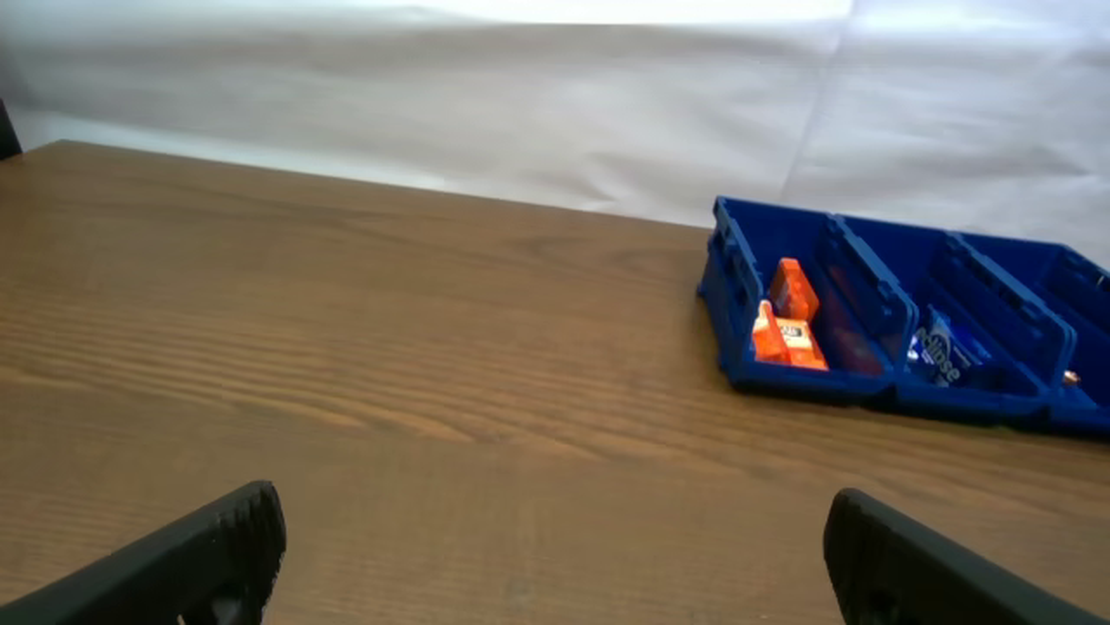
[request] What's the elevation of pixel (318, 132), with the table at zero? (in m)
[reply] 0.048
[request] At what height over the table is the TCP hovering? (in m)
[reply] 0.162
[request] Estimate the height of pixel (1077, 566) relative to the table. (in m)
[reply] 0.000
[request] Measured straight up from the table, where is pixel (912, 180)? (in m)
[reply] 0.081
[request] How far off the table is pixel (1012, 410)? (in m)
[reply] 0.024
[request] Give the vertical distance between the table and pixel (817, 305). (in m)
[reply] 0.029
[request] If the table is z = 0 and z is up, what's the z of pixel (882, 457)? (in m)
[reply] 0.000
